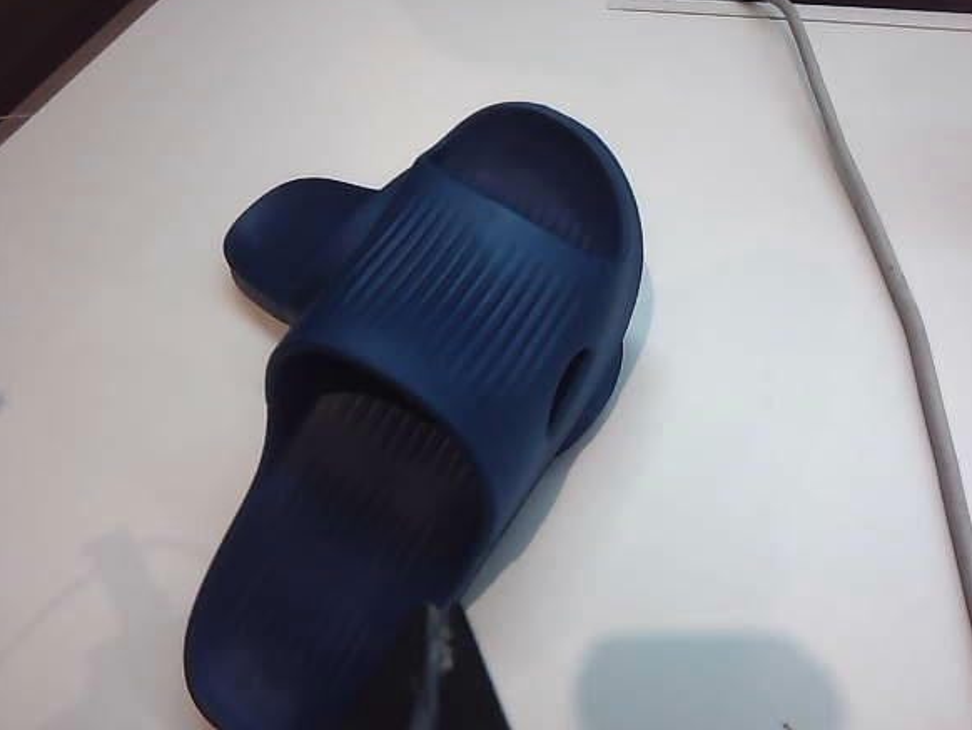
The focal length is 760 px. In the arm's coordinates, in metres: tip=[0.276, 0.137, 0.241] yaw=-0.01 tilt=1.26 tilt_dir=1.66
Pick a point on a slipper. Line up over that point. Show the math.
Slipper: pixel (448, 353)
Where the gripper would land: below the image
Error right in the image: about -0.047 m
Error up in the image: about 0.128 m
Image right, in the arm's axes = (cos(yaw), sin(yaw)) = (cos(-0.01), sin(-0.01)) = (1.000, -0.010)
Image up, in the arm's axes = (-sin(yaw), cos(yaw)) = (0.010, 1.000)
Move = error right * image right + error up * image up = -0.047 * (1.000, -0.010) + 0.128 * (0.010, 1.000) = (-0.046, 0.128) m
Target = tip + move = (0.276, 0.137) + (-0.046, 0.128) = (0.230, 0.265) m
Distance to move = sqrt((-0.046)^2 + 0.128^2) = 0.136 m
Lined up before moving (within 0.02 m)? 0.136 >= 0.02, so no
